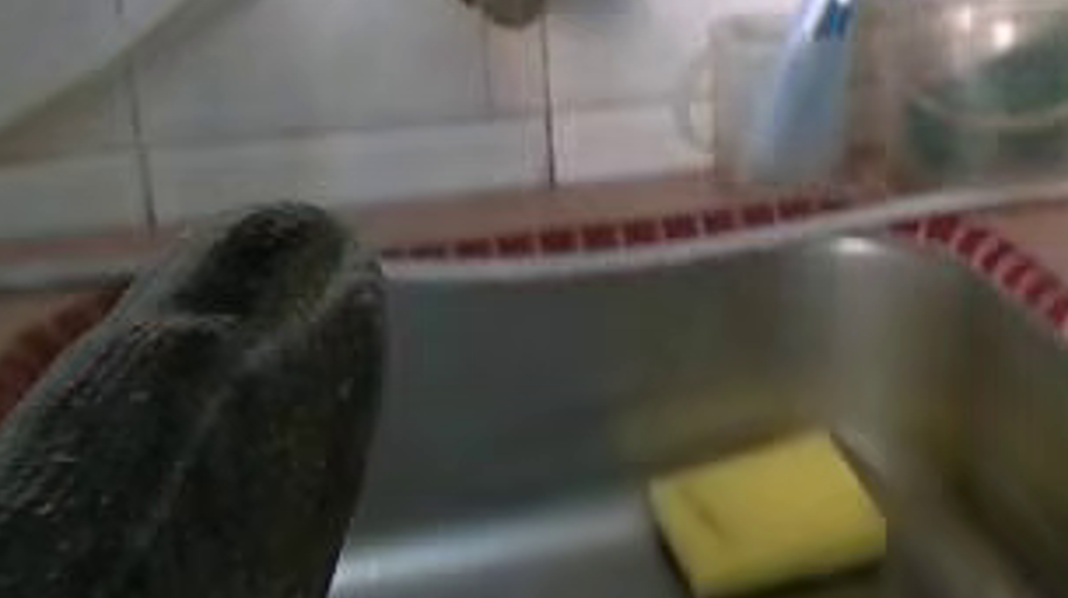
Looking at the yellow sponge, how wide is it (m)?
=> 0.065m.
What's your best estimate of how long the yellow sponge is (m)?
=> 0.094m.
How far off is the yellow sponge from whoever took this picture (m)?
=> 0.639m.
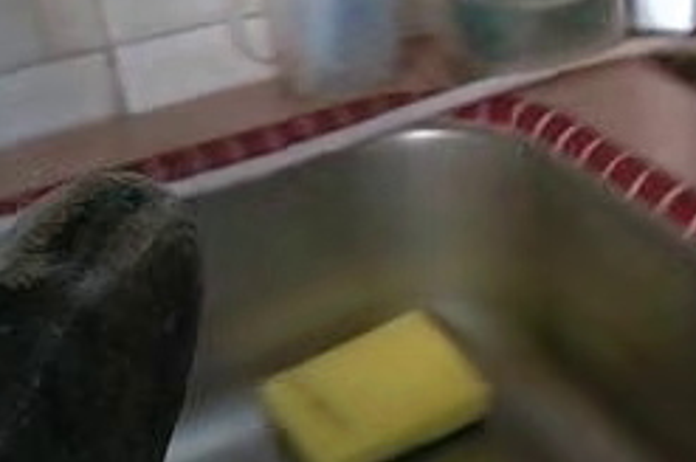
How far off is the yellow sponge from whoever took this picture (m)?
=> 0.556m.
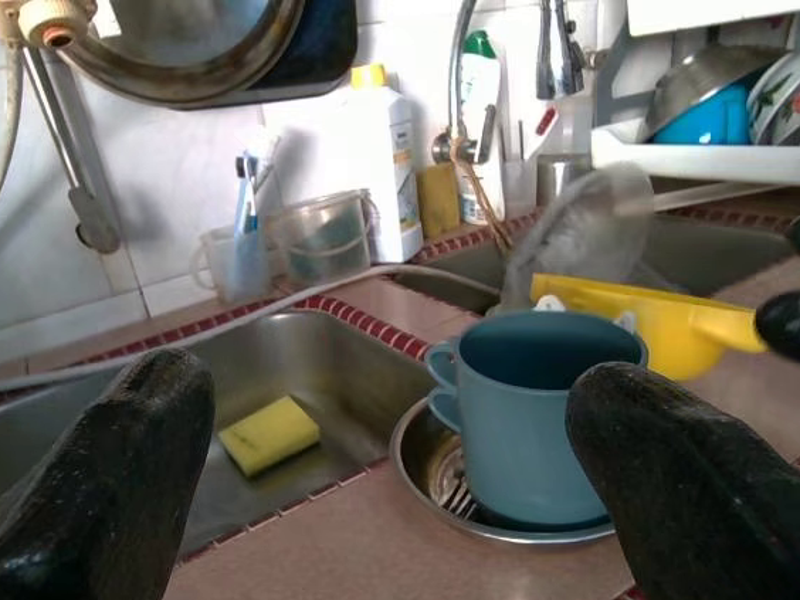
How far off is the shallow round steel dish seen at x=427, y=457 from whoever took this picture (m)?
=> 0.322m.
